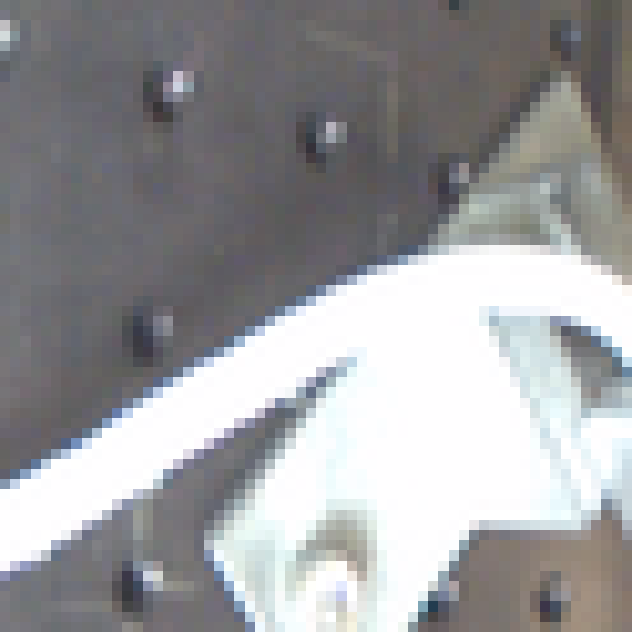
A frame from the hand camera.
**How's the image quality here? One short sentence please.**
It's blurry and low-res, with the bright parts blown out to white.

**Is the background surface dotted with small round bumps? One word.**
Yes

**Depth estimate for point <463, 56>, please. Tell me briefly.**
About 172 mm from the camera.

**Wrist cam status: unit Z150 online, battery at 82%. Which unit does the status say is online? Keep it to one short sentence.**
The unit online is Z150.

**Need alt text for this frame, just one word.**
Closeup

